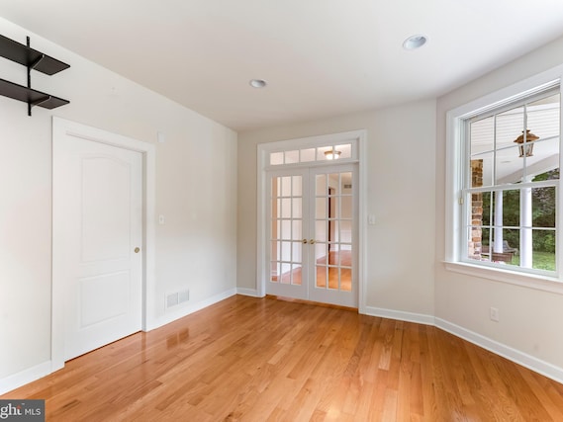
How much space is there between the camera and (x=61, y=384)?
2.09 meters

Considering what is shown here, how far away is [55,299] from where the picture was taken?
2288 millimetres

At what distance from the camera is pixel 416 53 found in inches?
88.2

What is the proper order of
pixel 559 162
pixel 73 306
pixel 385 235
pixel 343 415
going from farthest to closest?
pixel 385 235, pixel 73 306, pixel 559 162, pixel 343 415

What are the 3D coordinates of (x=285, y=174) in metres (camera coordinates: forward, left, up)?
(4.14, -0.07, 0.56)

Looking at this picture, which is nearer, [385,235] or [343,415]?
[343,415]

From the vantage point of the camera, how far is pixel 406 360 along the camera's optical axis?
2.35 m

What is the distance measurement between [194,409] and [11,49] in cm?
274

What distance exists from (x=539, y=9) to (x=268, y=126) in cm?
311

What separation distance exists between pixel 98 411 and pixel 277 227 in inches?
113

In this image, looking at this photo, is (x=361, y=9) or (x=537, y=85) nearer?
(x=361, y=9)

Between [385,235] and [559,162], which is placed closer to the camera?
[559,162]

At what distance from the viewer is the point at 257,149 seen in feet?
14.0

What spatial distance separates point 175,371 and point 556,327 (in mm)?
3086

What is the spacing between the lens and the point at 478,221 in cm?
277

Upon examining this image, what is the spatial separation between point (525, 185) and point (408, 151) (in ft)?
4.00

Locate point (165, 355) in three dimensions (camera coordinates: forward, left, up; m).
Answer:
(2.51, 1.05, -1.32)

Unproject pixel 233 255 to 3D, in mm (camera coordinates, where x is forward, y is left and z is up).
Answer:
(4363, 768, -716)

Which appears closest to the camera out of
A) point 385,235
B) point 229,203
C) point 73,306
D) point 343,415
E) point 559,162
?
point 343,415

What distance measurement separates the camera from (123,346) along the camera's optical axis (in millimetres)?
2700

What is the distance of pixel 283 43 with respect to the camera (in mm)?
2165

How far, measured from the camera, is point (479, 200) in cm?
277

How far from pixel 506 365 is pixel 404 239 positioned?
57.9 inches
